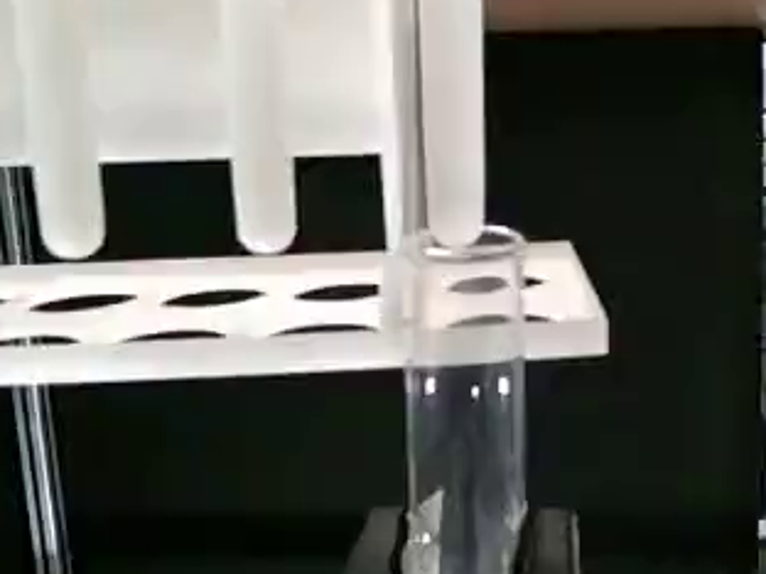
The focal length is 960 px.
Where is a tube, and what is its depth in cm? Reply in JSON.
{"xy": [462, 295], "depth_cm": 13.9}
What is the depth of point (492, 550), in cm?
13.9
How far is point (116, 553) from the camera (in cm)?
149.2
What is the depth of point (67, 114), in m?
0.147
